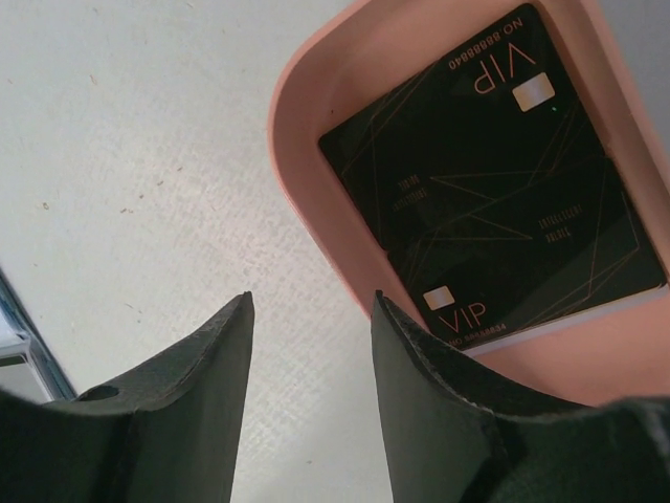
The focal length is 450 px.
### What's the dark credit card's width? In meters, please.
0.084

